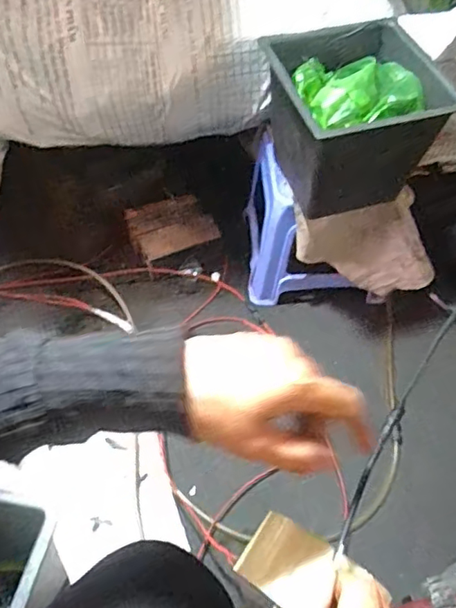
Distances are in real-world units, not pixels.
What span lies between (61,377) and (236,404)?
94 mm

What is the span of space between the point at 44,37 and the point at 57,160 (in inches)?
15.59

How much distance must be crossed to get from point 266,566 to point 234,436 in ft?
0.427

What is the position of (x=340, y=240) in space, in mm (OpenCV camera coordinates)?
(207, -117, 1020)

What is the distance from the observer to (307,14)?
35.47 inches

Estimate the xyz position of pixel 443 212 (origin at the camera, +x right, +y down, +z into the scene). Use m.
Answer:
(0.504, -0.213, 1.289)

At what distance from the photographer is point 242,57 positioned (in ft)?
2.926

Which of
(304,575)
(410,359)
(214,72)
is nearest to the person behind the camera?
(304,575)

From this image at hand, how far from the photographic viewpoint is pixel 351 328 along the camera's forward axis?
1152 millimetres

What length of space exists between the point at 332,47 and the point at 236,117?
0.707 feet

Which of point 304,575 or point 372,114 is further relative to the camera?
point 372,114

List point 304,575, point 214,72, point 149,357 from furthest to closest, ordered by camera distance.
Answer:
point 214,72 > point 304,575 > point 149,357

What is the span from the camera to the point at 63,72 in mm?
905

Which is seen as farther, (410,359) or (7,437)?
(410,359)

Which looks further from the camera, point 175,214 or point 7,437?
point 175,214

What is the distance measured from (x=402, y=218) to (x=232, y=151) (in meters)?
0.474

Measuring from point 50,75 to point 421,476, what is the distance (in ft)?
3.201

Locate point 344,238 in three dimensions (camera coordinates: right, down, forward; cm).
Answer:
(21.4, -12.1, 101.7)

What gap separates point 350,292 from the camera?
1.132 meters

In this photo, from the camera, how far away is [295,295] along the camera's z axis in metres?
1.122

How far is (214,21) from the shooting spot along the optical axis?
887 mm

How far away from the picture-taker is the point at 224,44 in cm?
88.7

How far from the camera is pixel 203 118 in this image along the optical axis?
101.2 centimetres
